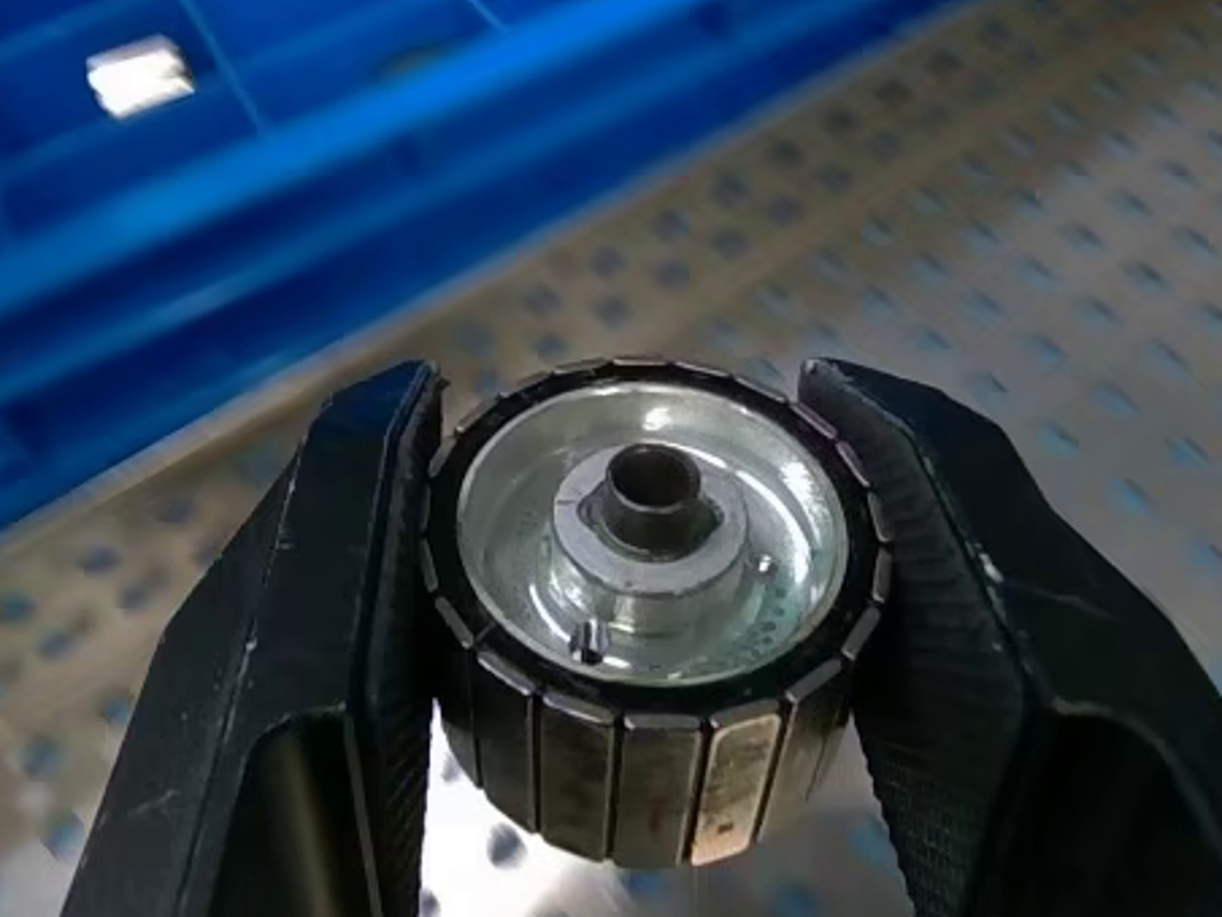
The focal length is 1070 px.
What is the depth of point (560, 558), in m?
0.076
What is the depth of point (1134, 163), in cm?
22.1
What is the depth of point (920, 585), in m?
0.072
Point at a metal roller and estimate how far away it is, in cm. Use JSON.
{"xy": [658, 561], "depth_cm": 7.4}
